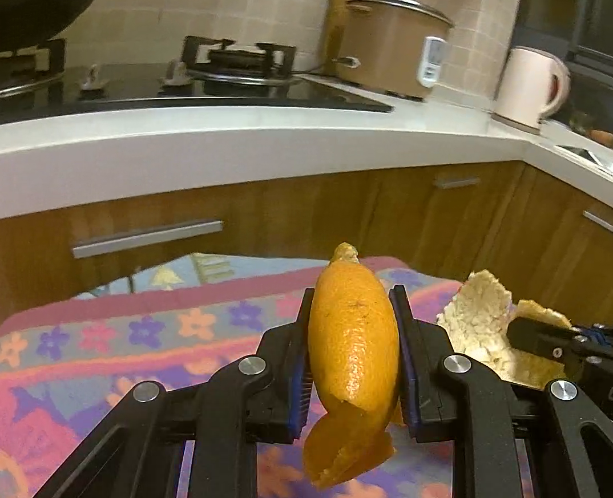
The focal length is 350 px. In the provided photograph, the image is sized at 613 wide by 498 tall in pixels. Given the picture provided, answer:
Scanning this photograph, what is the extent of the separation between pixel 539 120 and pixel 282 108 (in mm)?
810

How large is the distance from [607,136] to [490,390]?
54.36 inches

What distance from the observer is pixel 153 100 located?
0.30 metres

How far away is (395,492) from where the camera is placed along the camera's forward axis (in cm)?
15.6

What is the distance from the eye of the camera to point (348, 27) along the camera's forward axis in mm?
729

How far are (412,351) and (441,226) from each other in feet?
1.95

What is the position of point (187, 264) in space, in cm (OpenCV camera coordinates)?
(-10.7, 1.6, 30.2)

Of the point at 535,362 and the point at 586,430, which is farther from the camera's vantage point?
the point at 535,362

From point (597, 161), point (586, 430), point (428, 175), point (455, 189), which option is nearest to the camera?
point (586, 430)

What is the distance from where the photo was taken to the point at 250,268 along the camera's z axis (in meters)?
0.31

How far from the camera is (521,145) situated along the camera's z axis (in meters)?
0.64

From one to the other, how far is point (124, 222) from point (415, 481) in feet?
0.95

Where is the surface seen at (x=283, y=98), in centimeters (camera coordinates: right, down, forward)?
(-3.2, -18.1, 40.0)

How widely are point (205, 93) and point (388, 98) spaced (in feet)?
1.56

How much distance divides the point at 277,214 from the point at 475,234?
56.7 centimetres

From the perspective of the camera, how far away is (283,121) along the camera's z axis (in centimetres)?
32.7

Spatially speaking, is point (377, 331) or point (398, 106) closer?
point (377, 331)

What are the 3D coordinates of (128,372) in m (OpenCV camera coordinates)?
(-0.119, 0.083, 0.200)

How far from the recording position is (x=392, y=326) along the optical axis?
0.09 metres

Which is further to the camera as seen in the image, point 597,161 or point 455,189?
point 597,161

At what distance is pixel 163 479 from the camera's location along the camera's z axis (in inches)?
2.20

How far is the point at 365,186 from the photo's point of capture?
0.44 metres

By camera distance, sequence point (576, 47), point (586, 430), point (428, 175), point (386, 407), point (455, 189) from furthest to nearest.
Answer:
point (576, 47) → point (455, 189) → point (428, 175) → point (386, 407) → point (586, 430)
